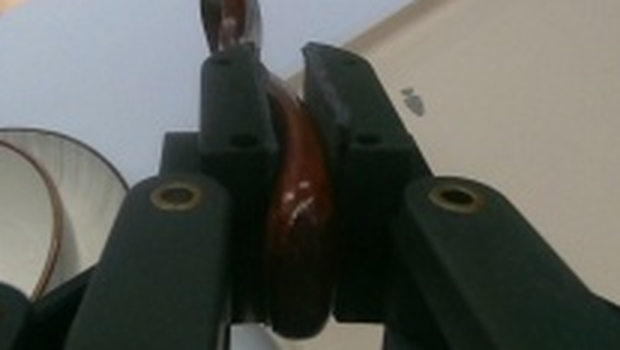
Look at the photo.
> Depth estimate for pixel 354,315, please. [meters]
about 0.094m
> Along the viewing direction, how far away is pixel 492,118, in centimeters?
about 30.5cm
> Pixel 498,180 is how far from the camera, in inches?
about 11.1in
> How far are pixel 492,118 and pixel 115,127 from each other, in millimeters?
about 189mm
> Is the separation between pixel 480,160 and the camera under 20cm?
nope
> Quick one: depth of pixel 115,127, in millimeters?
about 338mm
